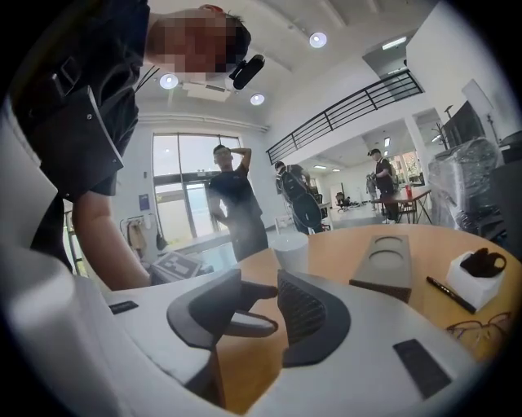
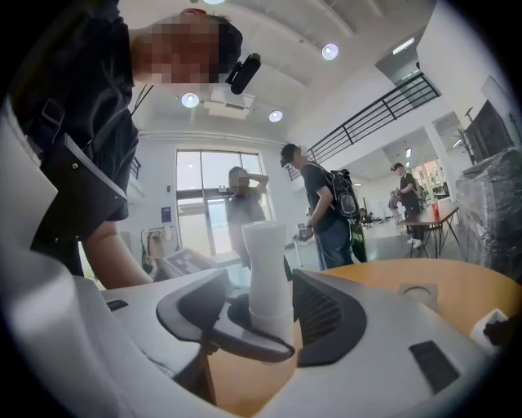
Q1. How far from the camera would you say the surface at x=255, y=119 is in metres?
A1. It's roughly 6.09 m from the lens.

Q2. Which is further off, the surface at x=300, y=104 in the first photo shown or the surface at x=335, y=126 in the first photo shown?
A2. I think the surface at x=300, y=104 in the first photo shown.

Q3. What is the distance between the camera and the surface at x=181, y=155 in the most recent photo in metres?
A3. It's roughly 4.92 m from the lens.

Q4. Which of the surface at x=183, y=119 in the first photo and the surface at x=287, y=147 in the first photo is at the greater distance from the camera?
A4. The surface at x=287, y=147 in the first photo is more distant.

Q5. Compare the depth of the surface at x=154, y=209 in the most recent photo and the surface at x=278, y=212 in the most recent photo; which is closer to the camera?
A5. I'd say the surface at x=154, y=209 in the most recent photo.

